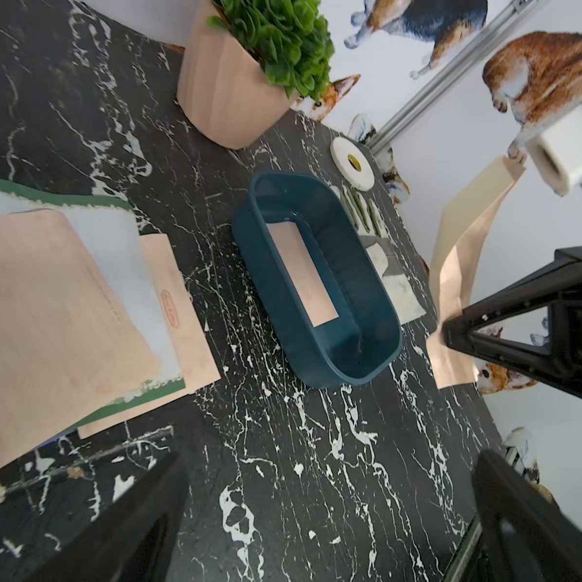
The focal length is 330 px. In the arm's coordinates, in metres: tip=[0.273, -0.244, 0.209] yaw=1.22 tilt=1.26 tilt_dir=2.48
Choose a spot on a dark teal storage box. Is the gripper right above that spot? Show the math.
Dark teal storage box: pixel (353, 350)
Where the gripper would land: (119, 518)
Offset right in the picture ≈ 0.210 m
Offset up in the picture ≈ 0.181 m
Picture right, in the arm's axes = (cos(yaw), sin(yaw)) = (cos(1.22), sin(1.22)) = (0.344, 0.939)
Picture up, in the arm's axes = (-sin(yaw), cos(yaw)) = (-0.939, 0.344)
Move = offset right × picture right + offset up × picture up = 0.210 × (0.344, 0.939) + 0.181 × (-0.939, 0.344) = (-0.098, 0.259) m
Goal = tip + move = (0.273, -0.244) + (-0.098, 0.259) = (0.175, 0.015) m
Distance to move = √((-0.098)² + 0.259²) = 0.277 m
Lined up (within 0.02 m)? 0.277 ≥ 0.02, so no
